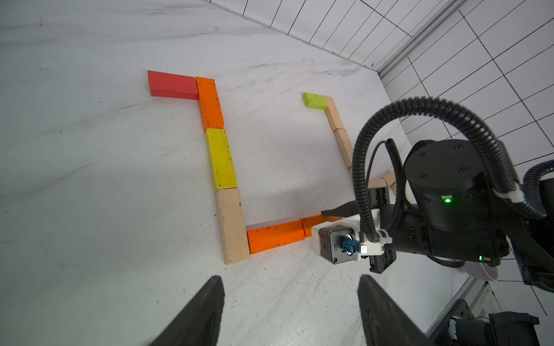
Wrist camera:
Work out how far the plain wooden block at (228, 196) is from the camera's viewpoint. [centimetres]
Approximately 26.0 cm
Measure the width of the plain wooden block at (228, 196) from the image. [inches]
Approximately 1.2 in
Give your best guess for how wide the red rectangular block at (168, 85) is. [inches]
Approximately 1.3 in
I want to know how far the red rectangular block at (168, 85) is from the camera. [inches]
Approximately 10.6 in
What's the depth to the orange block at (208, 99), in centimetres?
Approximately 29.7 cm
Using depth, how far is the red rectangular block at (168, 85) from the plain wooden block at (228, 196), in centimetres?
Approximately 16.8 cm
